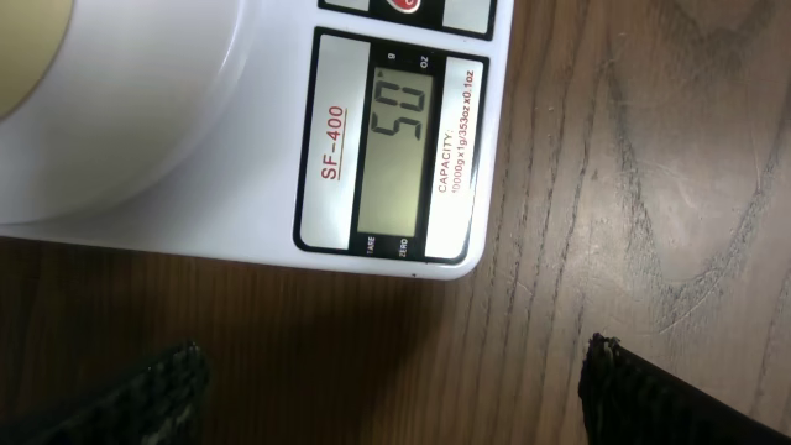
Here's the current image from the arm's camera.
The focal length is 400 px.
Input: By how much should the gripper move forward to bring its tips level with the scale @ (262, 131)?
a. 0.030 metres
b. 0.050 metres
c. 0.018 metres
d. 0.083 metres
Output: b. 0.050 metres
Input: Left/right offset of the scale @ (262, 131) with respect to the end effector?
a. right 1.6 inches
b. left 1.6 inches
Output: b. left 1.6 inches
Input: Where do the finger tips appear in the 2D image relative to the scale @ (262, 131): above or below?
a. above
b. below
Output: b. below
